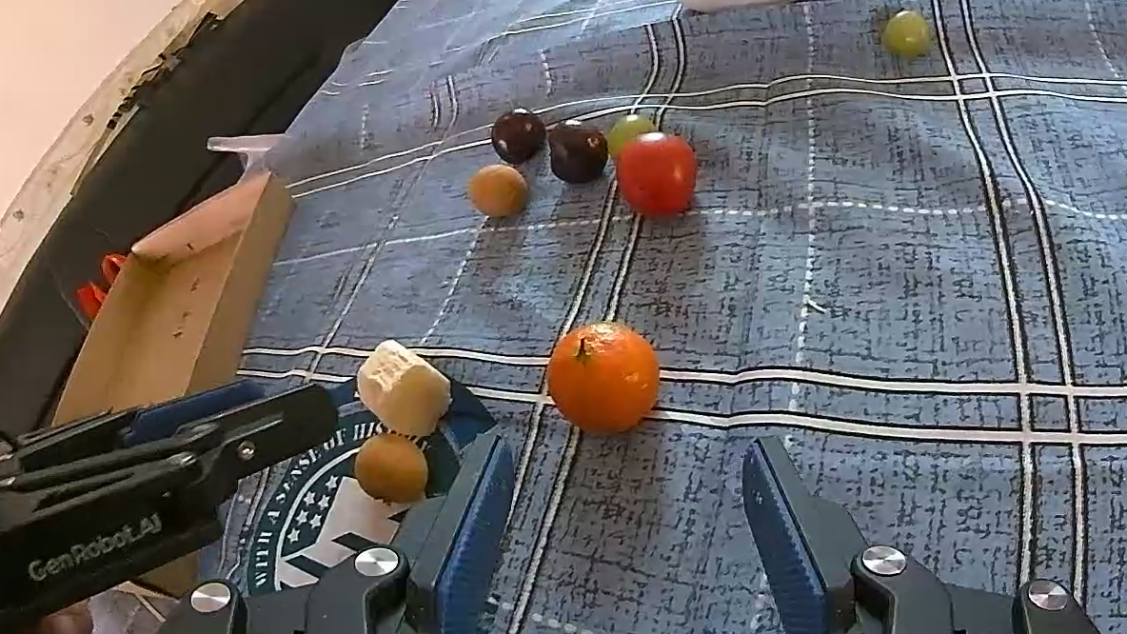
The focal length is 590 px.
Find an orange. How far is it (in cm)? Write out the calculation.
Location: (603, 366)
Opposite edges: (546, 377), (659, 377)
Size in the image = 659 - 546 = 113 px
Actual size ≈ 3.3 cm
Depth = focal length * actual size / size in the image = 590 * 3.3 / 113 = 17.2 cm
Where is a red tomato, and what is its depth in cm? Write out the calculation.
Location: (656, 165)
Opposite edges: (656, 132), (656, 214)
Size in the image = 214 - 132 = 82 px
Actual size ≈ 3.2 cm
Depth = focal length * actual size / size in the image = 590 * 3.2 / 82 = 23.0 cm
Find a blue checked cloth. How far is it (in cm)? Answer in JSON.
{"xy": [1032, 285], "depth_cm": 15.5}
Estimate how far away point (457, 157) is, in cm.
33.1
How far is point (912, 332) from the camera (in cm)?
16.5
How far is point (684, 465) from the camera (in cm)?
16.8
